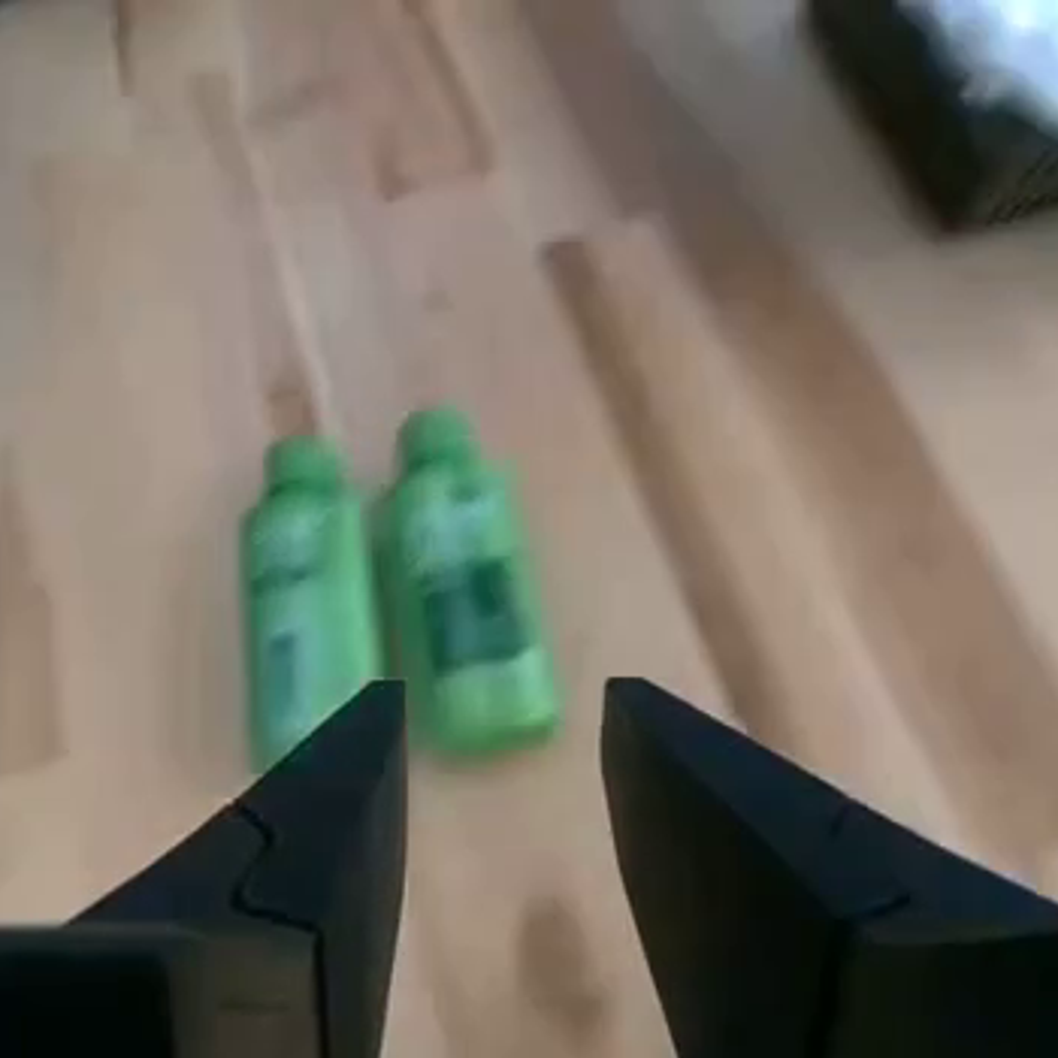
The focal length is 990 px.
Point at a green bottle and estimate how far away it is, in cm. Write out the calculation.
Position in the image: (485, 696)
Edge pixels: (392, 595), (531, 566)
Size in pixels = √((531 - 392)² + (595 - 566)²) = 142 px
Physical size ≈ 3.9 cm
Distance = focal length · physical size / size in pixels = 990 · 3.9 / 142 = 27.2 cm
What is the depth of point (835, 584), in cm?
27.8
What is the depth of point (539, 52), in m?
0.384
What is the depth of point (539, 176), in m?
0.356
